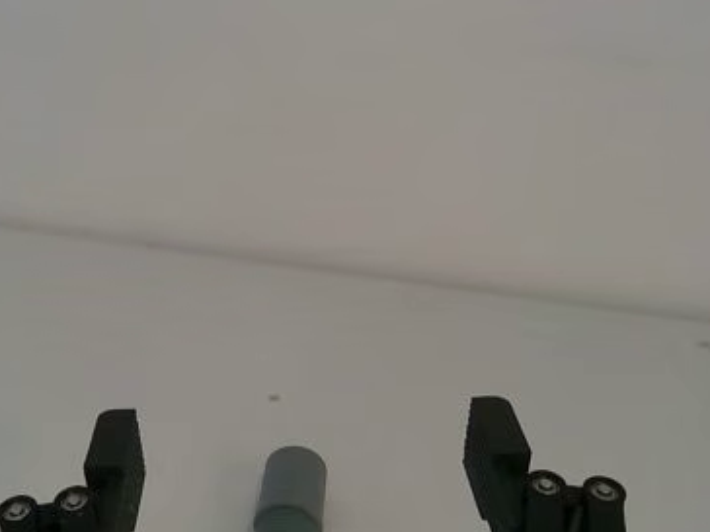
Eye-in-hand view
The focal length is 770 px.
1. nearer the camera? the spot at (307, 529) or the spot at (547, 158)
spot at (307, 529)
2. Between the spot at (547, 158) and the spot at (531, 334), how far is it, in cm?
10.9
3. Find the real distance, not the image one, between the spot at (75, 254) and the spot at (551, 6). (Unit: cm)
35.3
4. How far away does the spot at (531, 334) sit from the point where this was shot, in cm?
49.2
